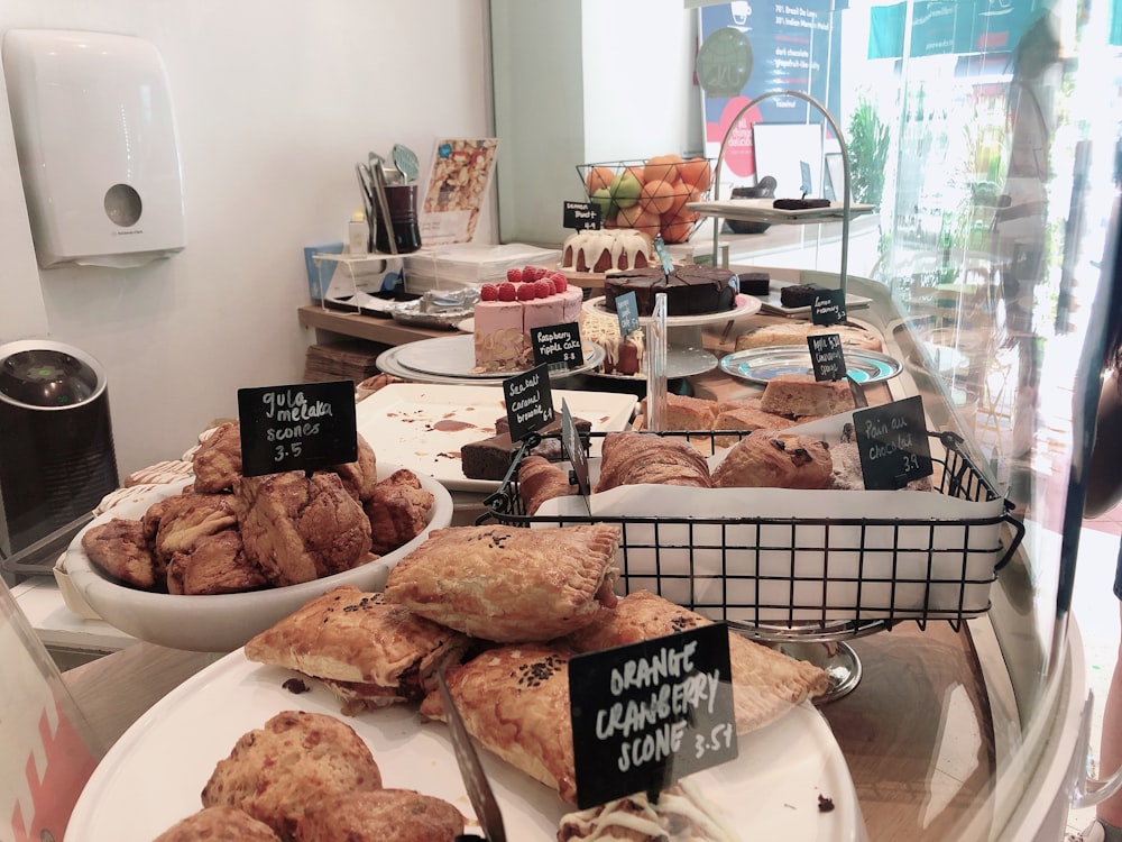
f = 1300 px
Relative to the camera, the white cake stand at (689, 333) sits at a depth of eighty-five inches.
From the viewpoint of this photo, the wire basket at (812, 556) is thirty-eight inches away.
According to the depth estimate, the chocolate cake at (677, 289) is eighty-two inches from the camera.
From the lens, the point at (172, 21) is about one hundred eight inches away.
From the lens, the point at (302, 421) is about forty-two inches away.
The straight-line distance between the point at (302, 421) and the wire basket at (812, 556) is seventeen inches.
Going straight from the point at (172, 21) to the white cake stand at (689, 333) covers fifty-five inches.
